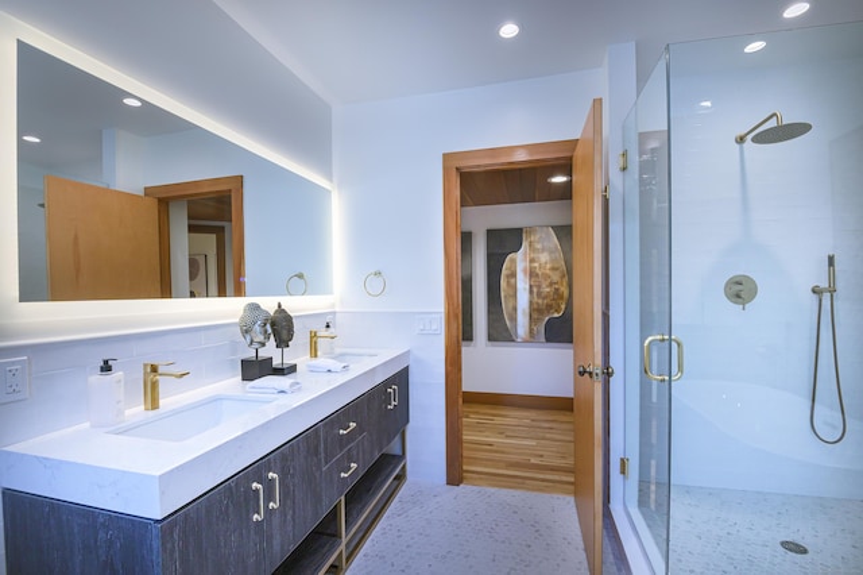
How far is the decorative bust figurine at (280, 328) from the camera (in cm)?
171.0
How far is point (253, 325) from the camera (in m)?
1.627
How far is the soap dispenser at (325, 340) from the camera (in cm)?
237.3
